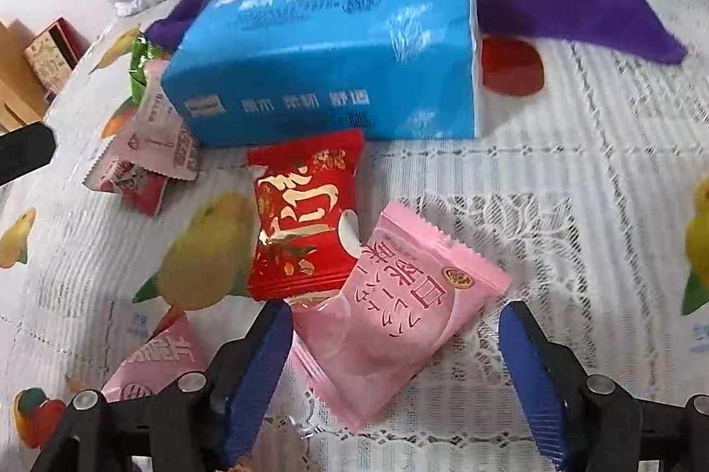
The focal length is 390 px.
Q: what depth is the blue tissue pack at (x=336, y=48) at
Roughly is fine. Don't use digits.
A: fourteen centimetres
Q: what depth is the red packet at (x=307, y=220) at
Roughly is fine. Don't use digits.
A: fifteen centimetres
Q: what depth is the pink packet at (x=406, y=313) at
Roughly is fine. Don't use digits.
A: twelve centimetres
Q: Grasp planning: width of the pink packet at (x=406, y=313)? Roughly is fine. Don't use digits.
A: four centimetres
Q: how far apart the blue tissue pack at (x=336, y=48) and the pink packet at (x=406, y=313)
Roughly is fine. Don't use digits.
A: ten centimetres
